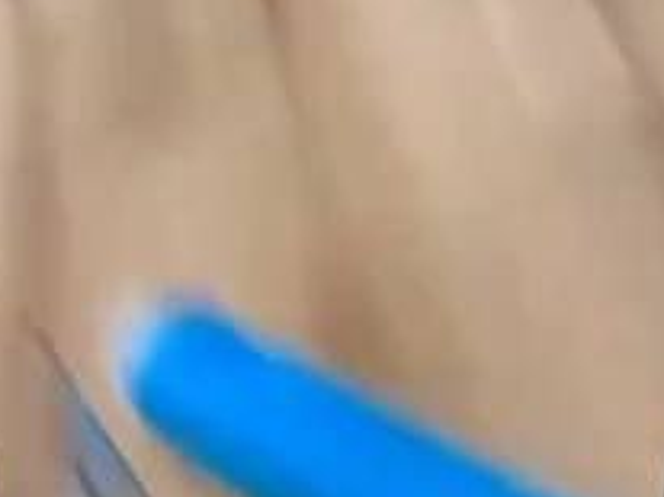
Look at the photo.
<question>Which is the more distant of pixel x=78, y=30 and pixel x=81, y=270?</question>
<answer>pixel x=78, y=30</answer>
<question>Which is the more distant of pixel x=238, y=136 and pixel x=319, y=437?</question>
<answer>pixel x=238, y=136</answer>
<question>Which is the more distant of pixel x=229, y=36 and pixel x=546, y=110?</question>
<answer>pixel x=229, y=36</answer>
